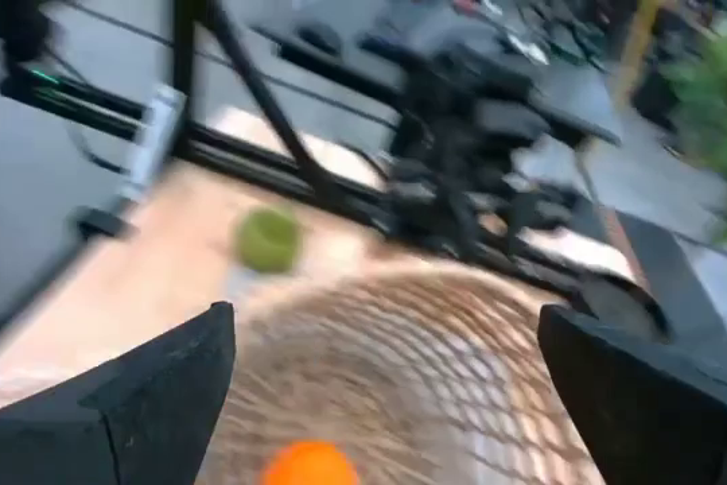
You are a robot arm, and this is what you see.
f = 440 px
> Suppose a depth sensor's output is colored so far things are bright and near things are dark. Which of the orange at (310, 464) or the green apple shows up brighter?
The green apple.
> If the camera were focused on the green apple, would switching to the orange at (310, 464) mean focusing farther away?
No.
